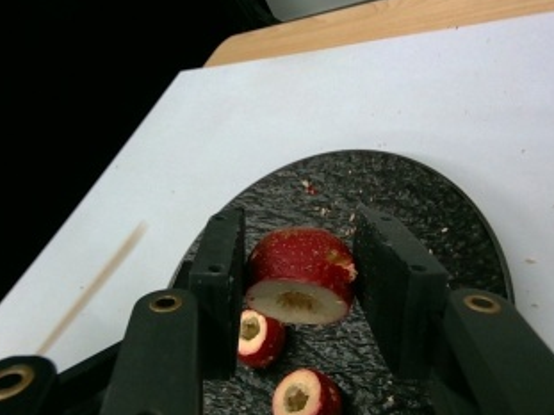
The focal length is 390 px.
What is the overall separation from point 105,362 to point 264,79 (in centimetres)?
39.1

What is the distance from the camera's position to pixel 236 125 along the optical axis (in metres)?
0.40

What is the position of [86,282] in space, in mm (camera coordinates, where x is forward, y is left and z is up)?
(398, 199, -78)

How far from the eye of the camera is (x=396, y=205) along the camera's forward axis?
0.708 feet

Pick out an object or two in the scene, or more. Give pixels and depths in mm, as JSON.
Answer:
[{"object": "bigger red fruit chunk", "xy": [301, 275], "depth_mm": 89}, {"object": "plate", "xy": [442, 212], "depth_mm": 194}]

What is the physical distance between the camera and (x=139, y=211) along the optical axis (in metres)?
0.42

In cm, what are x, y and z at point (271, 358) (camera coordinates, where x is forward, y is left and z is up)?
(20.6, 0.3, -8.0)

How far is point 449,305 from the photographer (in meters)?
0.07

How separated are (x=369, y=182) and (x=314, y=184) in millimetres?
40

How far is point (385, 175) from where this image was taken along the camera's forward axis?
227mm

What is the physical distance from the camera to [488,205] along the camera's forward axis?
20.4cm

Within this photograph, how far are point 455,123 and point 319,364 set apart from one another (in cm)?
16.6

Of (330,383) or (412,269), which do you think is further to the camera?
(330,383)

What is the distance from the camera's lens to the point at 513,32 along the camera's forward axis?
0.835 feet

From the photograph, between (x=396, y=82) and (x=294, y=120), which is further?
(x=294, y=120)

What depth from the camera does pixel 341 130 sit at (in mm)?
300

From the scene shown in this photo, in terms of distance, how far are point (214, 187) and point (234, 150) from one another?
0.04 m

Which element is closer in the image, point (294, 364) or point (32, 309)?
point (294, 364)
